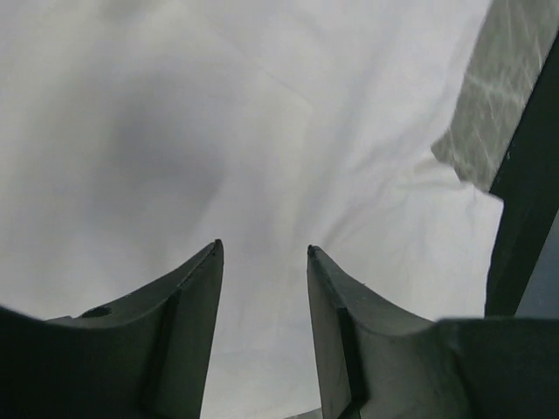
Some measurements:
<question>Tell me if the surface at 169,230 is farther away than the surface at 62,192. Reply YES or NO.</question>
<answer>YES</answer>
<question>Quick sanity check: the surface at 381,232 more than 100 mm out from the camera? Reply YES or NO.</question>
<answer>YES</answer>
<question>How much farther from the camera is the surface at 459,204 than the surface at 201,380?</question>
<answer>about 210 mm</answer>
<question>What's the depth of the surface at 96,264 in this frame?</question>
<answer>about 198 mm</answer>
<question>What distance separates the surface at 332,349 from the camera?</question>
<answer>about 82 mm</answer>
